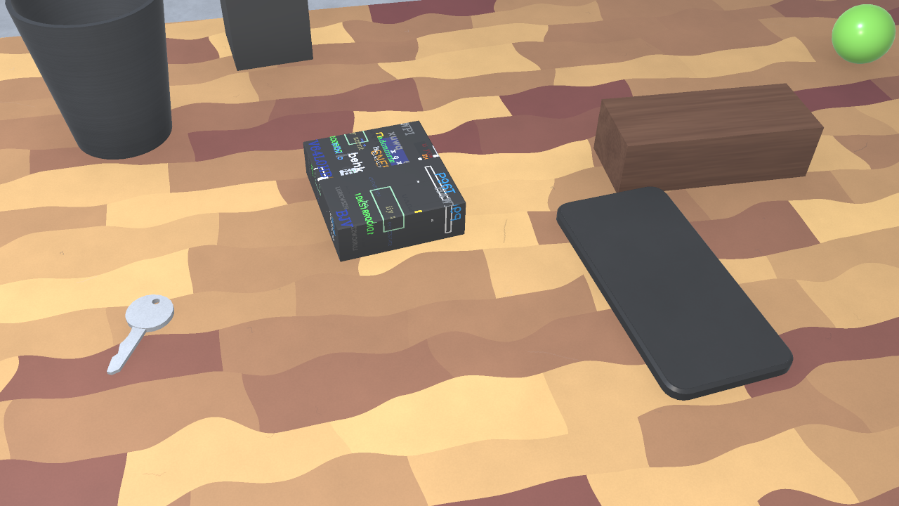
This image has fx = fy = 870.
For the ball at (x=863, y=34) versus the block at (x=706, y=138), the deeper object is the ball.
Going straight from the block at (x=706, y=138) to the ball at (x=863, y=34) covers 202 mm.
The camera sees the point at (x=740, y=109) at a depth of 539 mm.
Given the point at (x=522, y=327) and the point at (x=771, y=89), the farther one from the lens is the point at (x=771, y=89).
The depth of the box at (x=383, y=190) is 494 mm.
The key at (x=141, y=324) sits 445 mm from the camera.
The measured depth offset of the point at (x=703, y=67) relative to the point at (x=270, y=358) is 212 mm.
